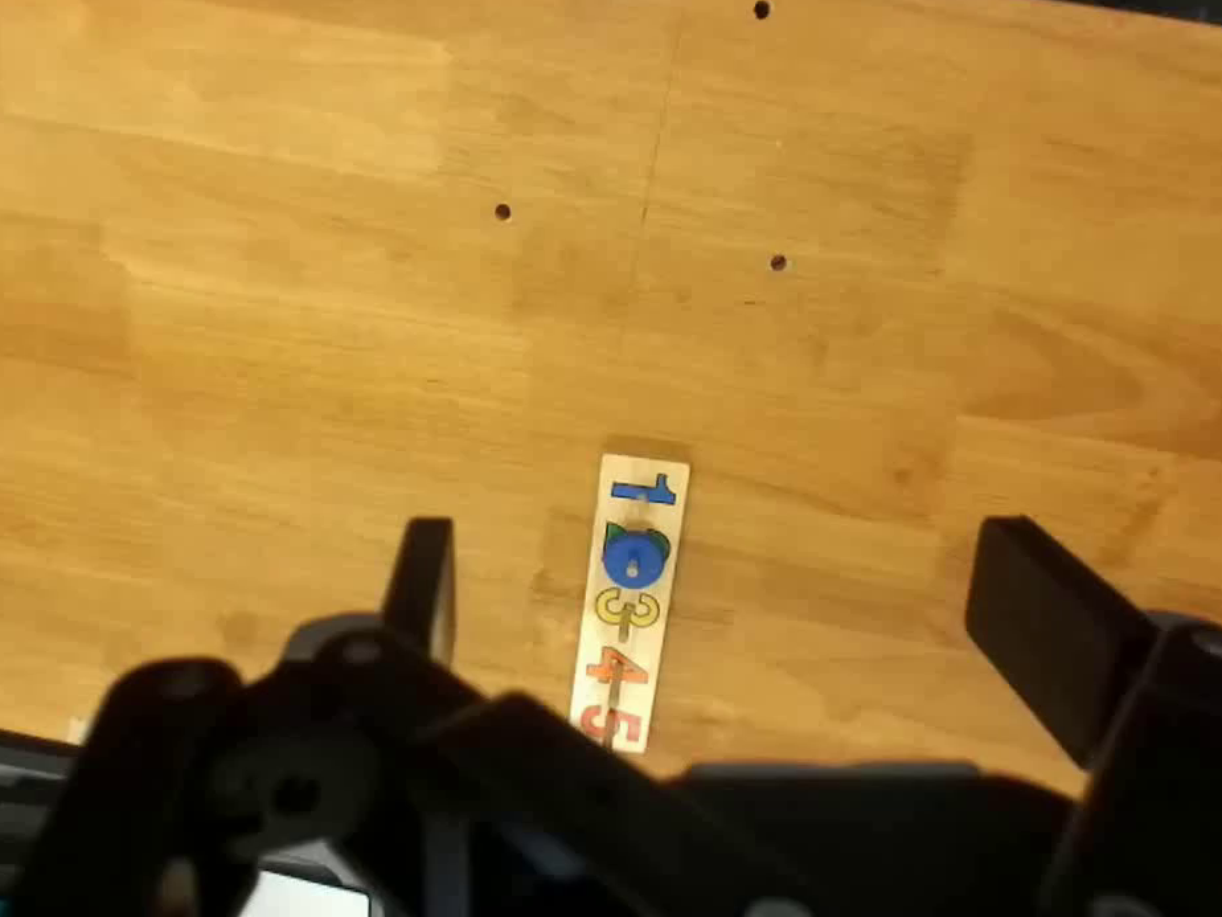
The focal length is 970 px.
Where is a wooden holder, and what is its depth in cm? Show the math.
Pixel: (642, 637)
Endpoints: (584, 598), (667, 609)
Apparent span = sqrt((667 - 584)**2 + (609 - 598)**2) = 84 px
Physical span ~ 5.5 cm
Distance = focal length * physical span / apparent span = 970 * 5.5 / 84 = 63.5 cm
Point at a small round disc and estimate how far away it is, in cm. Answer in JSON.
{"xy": [615, 560], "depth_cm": 61.9}
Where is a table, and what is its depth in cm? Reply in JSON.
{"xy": [228, 428], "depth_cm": 63.1}
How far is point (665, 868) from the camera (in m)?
0.073
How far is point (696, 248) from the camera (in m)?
0.549
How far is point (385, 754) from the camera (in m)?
0.101
